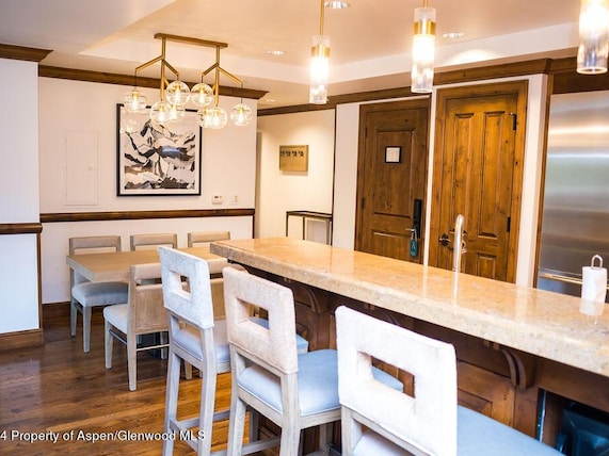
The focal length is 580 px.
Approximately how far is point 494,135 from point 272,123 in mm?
4076

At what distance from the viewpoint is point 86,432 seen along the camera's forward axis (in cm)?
325

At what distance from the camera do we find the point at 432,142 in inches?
215

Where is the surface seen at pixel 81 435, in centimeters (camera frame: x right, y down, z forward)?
(-124, 116, 321)

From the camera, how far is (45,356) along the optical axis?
4455 millimetres

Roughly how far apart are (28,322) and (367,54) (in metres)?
3.63

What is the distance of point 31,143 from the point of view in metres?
4.59

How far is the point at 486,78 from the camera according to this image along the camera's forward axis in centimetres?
487

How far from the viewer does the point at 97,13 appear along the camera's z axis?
343 centimetres

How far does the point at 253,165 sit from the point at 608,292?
13.1 feet

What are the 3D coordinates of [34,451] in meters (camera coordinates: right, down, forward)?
(-1.41, 1.17, 3.02)

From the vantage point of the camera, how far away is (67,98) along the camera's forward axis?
5420mm

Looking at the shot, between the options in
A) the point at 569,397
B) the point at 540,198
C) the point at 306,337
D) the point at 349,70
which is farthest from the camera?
the point at 349,70

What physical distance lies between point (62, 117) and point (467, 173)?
3.77m

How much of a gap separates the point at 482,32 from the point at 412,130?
1.76 meters

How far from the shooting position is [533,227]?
15.3 ft

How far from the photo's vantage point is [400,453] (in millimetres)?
1602

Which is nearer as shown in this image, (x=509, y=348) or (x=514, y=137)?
(x=509, y=348)

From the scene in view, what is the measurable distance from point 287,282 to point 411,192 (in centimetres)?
335

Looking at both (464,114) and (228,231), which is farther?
(228,231)

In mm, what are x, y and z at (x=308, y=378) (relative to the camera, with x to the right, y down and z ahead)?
(15, 542, 2070)

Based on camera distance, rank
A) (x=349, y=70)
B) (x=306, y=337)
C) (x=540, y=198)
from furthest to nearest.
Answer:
(x=349, y=70)
(x=540, y=198)
(x=306, y=337)
